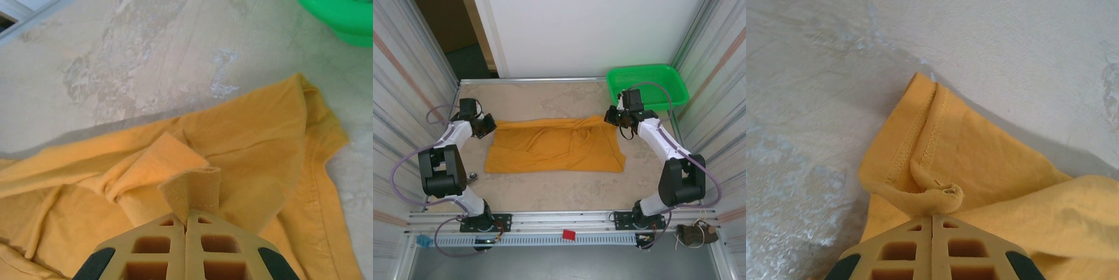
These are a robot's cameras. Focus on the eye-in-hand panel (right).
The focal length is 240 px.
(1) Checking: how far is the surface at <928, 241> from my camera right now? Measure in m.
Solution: Estimated at 0.070 meters.
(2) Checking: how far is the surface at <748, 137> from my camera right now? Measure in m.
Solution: Estimated at 0.131 meters.
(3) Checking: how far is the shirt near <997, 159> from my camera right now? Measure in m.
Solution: Estimated at 0.202 meters.
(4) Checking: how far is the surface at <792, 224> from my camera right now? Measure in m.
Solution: Estimated at 0.142 meters.
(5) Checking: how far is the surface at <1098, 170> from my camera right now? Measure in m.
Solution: Estimated at 0.272 meters.
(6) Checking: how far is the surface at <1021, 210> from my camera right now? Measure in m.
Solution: Estimated at 0.193 meters.
